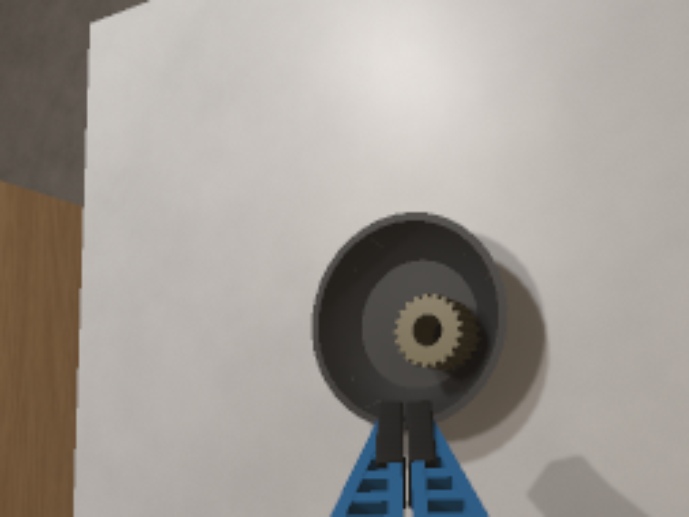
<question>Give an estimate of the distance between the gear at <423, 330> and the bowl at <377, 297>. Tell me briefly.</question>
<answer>About 1.2 inches apart.</answer>
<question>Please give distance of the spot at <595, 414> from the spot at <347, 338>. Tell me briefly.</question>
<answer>It comes to 3.8 inches.</answer>
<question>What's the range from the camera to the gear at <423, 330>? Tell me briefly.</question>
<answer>9.4 inches or so.</answer>
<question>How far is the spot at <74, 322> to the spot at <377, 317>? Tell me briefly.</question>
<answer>The distance is about 21.7 inches.</answer>
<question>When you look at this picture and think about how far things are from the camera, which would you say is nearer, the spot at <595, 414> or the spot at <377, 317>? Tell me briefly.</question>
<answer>The closer one is the spot at <595, 414>.</answer>
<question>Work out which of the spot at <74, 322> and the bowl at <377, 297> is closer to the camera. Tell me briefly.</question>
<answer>That's the bowl at <377, 297>.</answer>
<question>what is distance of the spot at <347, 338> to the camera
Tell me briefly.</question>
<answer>About 10.4 inches.</answer>
